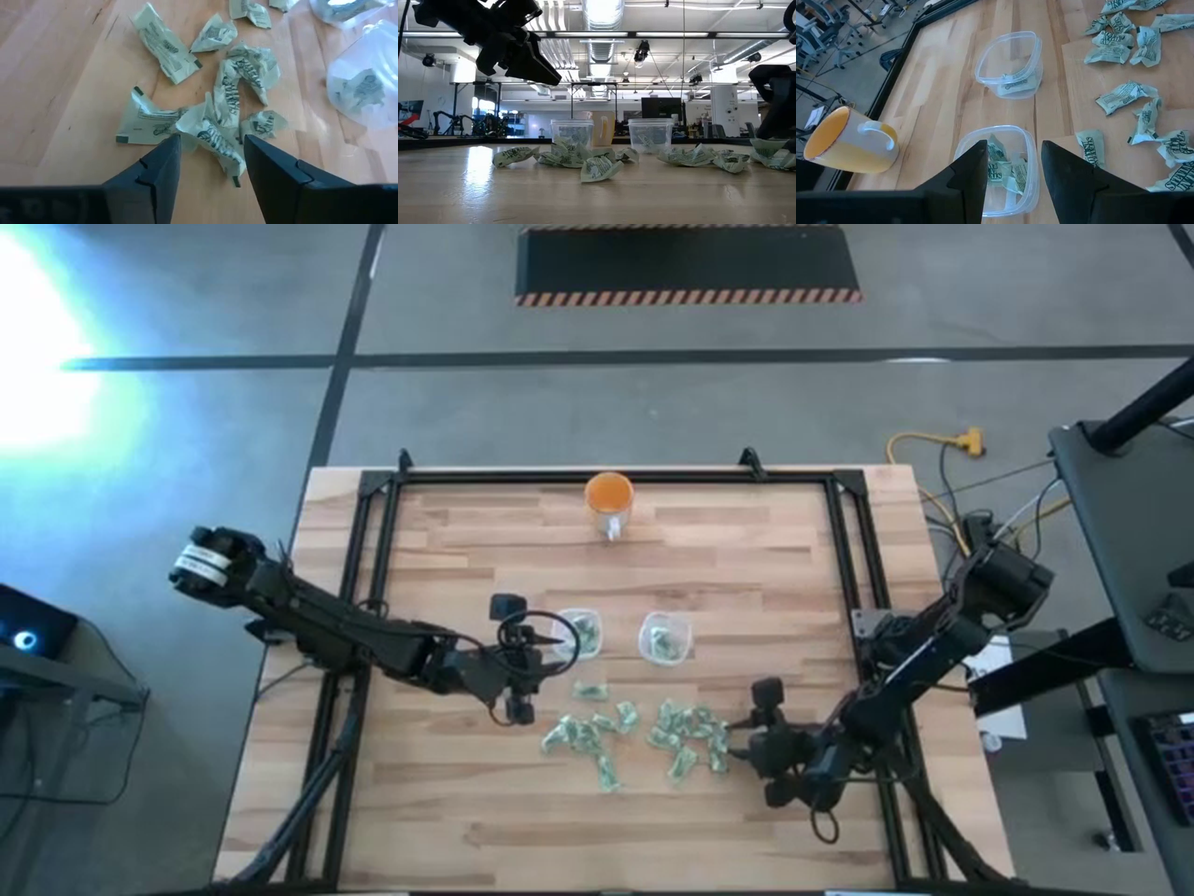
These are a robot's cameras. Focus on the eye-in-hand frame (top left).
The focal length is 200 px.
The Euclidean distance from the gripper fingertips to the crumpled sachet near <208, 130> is 1.4 centimeters.
